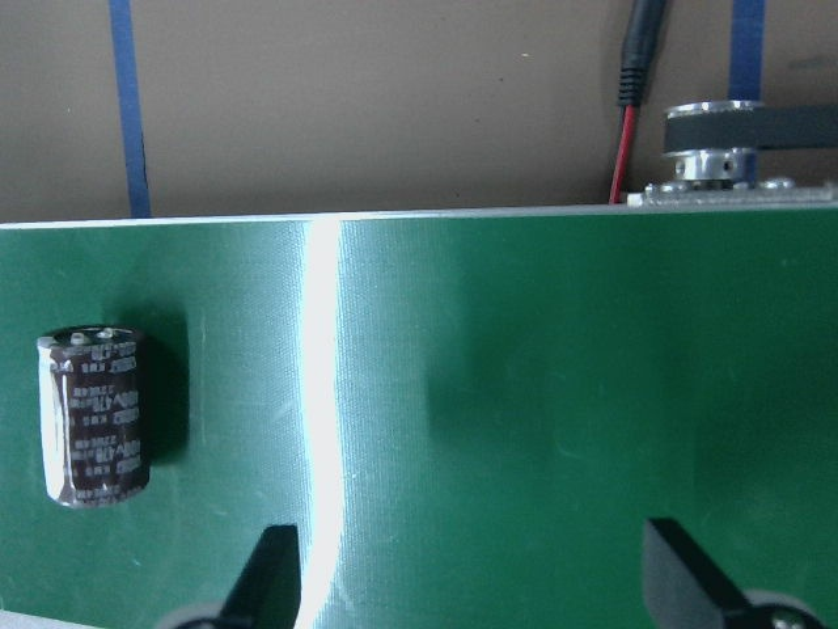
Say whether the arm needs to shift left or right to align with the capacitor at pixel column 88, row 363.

Left.

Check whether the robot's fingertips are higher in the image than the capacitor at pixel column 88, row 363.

No.

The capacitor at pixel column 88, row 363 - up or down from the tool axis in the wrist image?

Up.

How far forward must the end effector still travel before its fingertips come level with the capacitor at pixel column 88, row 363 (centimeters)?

Roughly 2.5 cm.

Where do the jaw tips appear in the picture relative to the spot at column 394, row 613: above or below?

Above.

